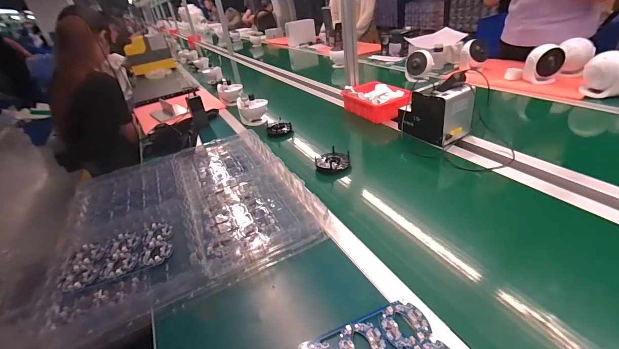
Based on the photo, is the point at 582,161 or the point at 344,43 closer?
the point at 344,43

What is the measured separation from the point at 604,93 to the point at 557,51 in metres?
0.231

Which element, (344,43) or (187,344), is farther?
(344,43)

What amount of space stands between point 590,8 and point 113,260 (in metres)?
1.818

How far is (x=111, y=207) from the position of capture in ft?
2.683

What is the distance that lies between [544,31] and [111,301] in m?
1.814

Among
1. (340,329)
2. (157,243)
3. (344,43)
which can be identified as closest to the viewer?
(340,329)

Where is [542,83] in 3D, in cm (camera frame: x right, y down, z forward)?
(90.6, -35.2, 117.3)

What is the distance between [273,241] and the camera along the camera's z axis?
1.926ft

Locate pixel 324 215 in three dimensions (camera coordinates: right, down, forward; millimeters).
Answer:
(32, 83, 617)

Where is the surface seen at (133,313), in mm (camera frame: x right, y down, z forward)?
(-288, 228, 494)

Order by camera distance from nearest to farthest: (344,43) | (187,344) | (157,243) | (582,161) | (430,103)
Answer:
(187,344) < (157,243) < (430,103) < (344,43) < (582,161)

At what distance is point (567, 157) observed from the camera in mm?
1450

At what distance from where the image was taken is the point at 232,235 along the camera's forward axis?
2.123 ft

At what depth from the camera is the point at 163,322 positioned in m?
0.509

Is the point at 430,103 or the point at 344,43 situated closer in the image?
the point at 430,103

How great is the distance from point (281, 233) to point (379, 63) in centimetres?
159.5

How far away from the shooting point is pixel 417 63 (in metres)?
1.416

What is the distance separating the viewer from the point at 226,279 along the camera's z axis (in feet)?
1.797

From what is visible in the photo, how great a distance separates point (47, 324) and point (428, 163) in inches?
37.41

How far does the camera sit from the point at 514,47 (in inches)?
57.12

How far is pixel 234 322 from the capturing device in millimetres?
516

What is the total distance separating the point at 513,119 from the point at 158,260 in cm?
184.2
